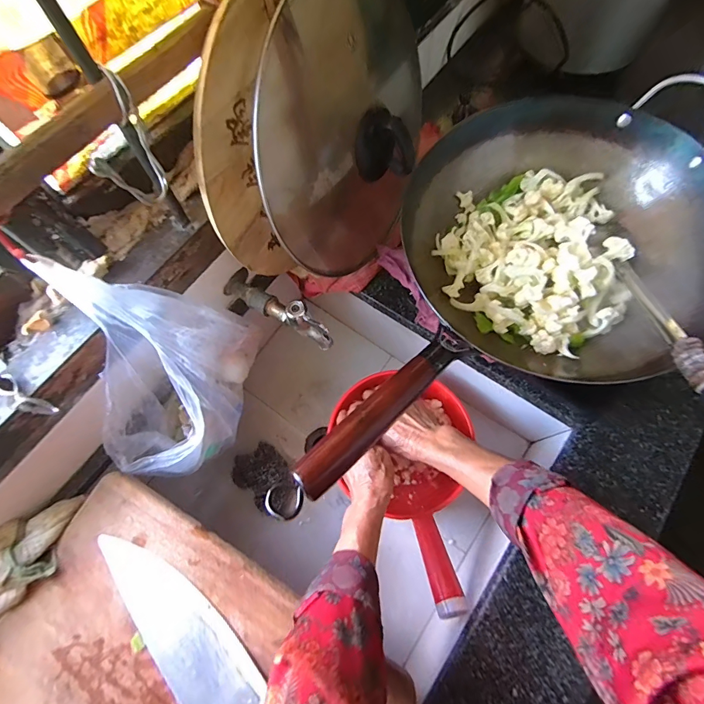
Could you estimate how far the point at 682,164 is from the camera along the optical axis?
445 millimetres

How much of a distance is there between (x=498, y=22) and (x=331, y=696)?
93.4 cm

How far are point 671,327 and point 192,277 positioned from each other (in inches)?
19.94

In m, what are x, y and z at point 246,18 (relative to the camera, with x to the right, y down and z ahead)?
(-0.086, -0.269, 0.316)

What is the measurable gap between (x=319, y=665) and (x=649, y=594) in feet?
0.755

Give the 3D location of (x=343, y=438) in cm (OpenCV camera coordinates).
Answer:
(-0.7, 6.9, 31.6)

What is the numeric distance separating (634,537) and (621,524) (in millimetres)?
16

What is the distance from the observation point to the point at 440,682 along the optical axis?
15.97 inches

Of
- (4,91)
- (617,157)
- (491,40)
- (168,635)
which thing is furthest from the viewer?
(491,40)

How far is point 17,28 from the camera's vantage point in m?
0.301

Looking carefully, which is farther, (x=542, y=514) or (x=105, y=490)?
(x=105, y=490)

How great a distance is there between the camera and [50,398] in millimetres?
401

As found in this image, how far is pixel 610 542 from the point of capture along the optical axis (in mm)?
304

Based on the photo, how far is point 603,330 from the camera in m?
0.443

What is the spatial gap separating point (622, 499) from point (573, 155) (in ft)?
1.358

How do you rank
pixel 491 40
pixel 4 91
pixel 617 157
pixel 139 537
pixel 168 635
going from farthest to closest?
pixel 491 40 > pixel 617 157 > pixel 139 537 > pixel 168 635 > pixel 4 91

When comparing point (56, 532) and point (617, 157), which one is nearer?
point (56, 532)

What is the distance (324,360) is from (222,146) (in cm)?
42.3

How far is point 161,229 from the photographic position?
0.441m

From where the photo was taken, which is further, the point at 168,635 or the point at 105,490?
the point at 105,490

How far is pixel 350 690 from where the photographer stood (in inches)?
11.03

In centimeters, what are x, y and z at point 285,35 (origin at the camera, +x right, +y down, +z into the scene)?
(-5.9, -28.2, 35.0)

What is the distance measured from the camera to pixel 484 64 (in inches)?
28.92
